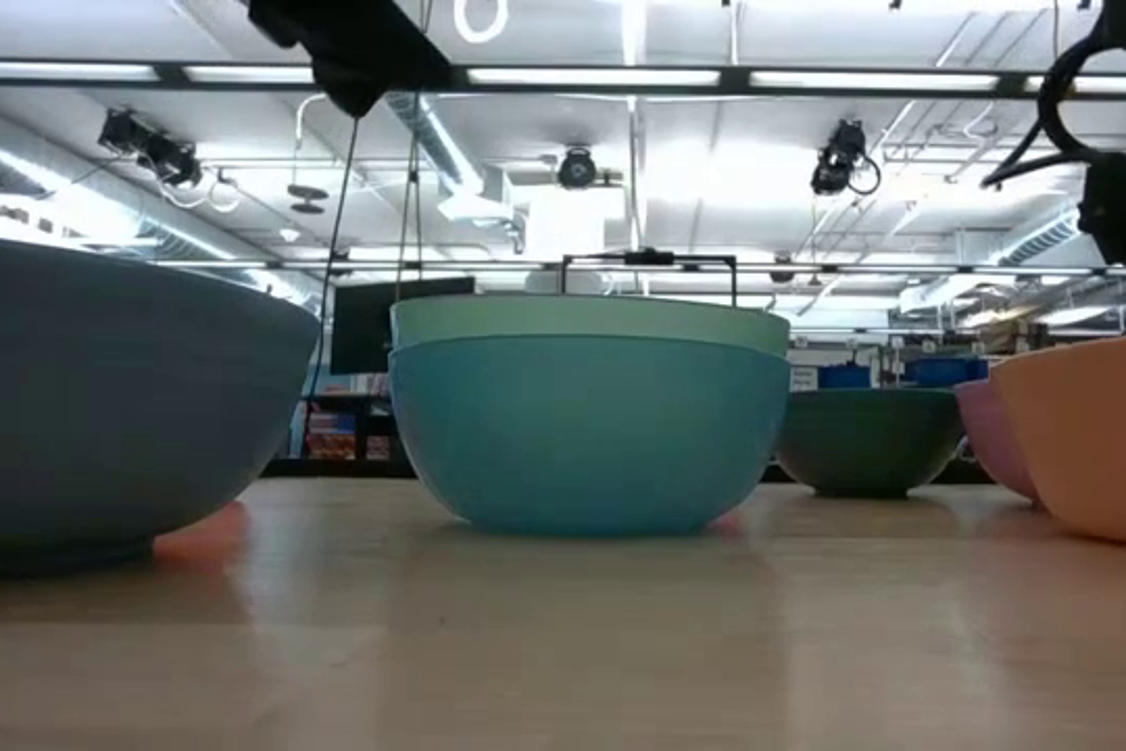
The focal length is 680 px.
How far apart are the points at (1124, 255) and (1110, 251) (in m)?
0.020
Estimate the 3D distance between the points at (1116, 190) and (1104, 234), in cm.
2.7
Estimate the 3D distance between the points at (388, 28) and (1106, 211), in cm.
35.0
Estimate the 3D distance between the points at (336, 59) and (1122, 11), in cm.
36.0
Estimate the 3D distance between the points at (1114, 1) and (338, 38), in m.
0.335
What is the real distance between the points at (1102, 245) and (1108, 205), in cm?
2.7
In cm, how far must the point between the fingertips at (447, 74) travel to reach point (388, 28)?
3.3
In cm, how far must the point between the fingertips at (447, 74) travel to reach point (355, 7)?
5.1
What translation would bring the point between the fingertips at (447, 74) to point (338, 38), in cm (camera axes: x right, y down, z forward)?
-4.6, -0.7, -2.2
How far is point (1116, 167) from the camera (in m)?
0.300
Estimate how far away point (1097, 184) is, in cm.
30.6
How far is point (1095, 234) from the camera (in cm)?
32.6
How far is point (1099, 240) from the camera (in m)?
0.324
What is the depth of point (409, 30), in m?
0.341
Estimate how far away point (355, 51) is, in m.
0.340
